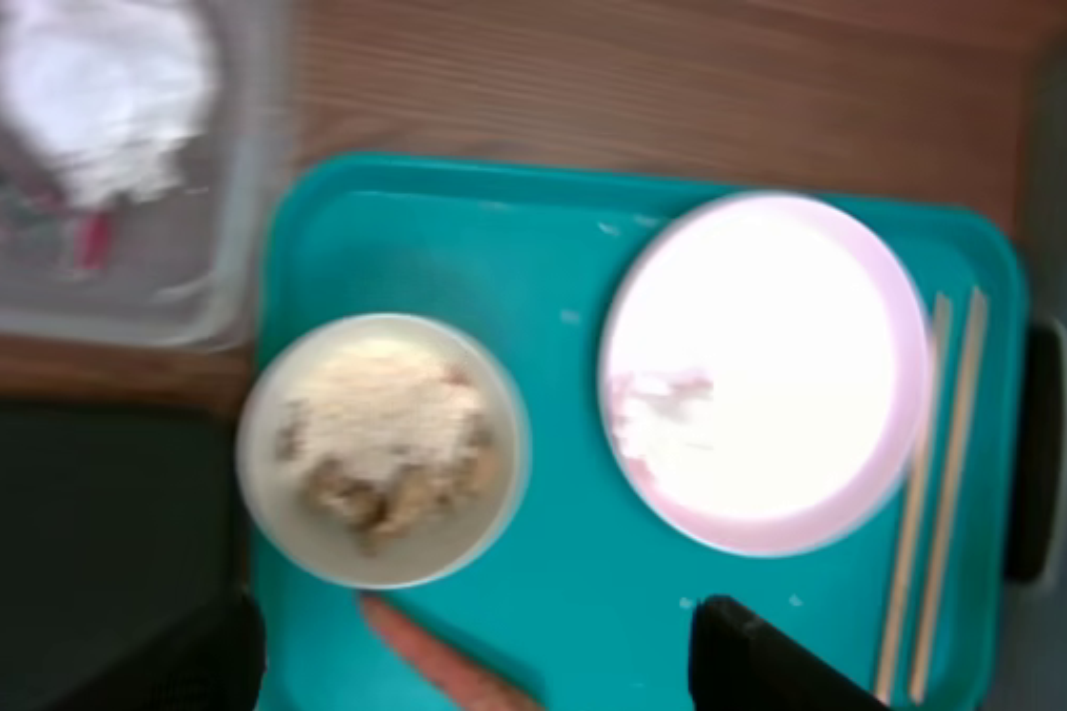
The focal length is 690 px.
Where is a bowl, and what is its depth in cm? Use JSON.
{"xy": [443, 545], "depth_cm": 31.3}
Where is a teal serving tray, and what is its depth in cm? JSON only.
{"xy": [485, 245], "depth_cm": 34.2}
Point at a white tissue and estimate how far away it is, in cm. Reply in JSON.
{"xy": [102, 66], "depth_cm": 27.2}
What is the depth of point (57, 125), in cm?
27.0
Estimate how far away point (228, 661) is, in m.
0.083
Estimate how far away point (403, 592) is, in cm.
34.4
